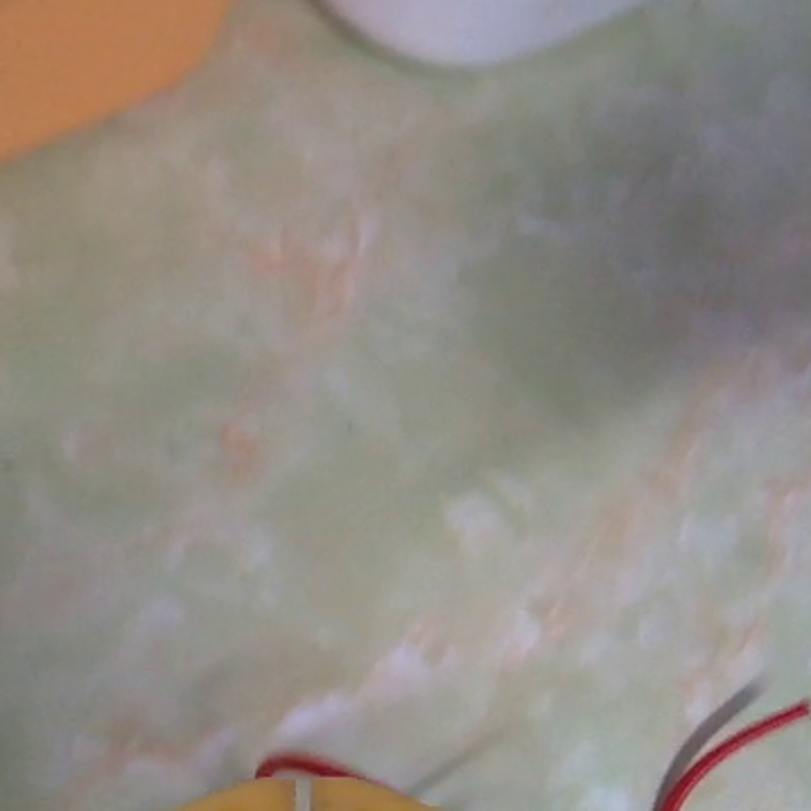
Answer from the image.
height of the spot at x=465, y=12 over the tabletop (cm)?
2.6 cm
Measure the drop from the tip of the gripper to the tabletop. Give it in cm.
7.9 cm
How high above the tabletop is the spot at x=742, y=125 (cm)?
0.0 cm
